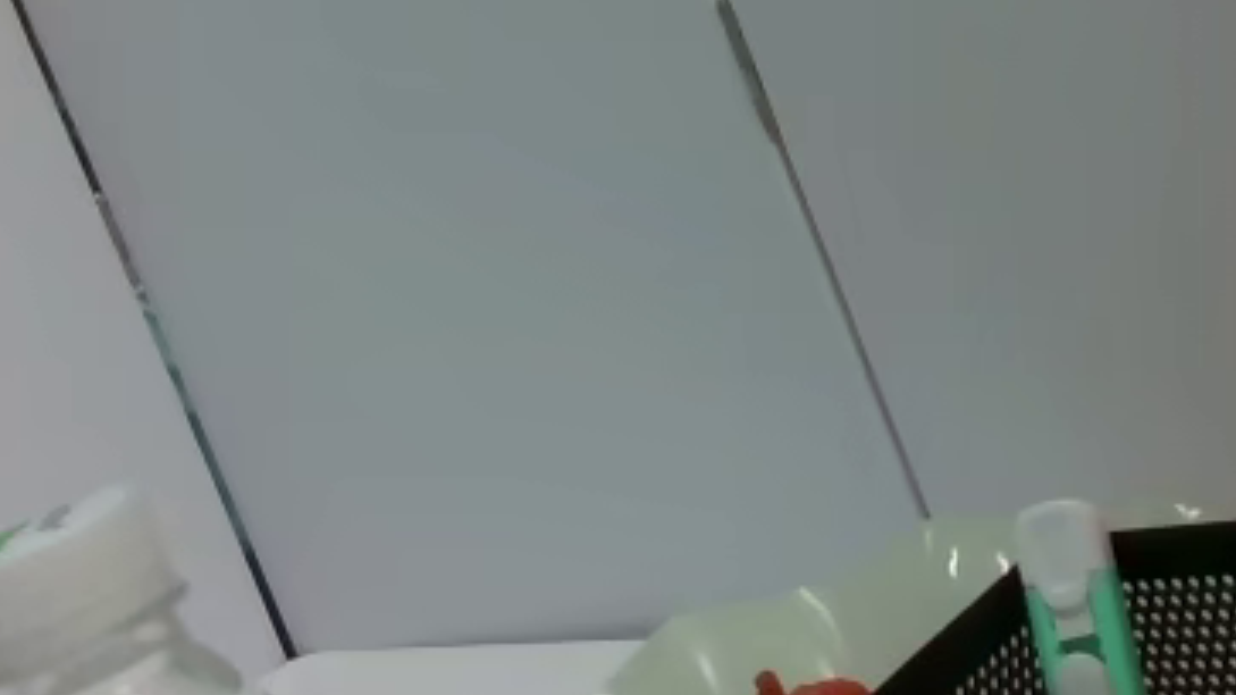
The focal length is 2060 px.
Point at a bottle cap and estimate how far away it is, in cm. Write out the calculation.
Position in the image: (83, 570)
Edges: (31, 518), (92, 640)
Span in the image = sqrt((92 - 31)^2 + (640 - 518)^2) = 136 px
True span ≈ 2.2 cm
Depth = focal length * true span / span in the image = 2060 * 2.2 / 136 = 33.3 cm
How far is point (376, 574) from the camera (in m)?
0.889
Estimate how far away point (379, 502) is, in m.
0.870
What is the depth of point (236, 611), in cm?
94.6
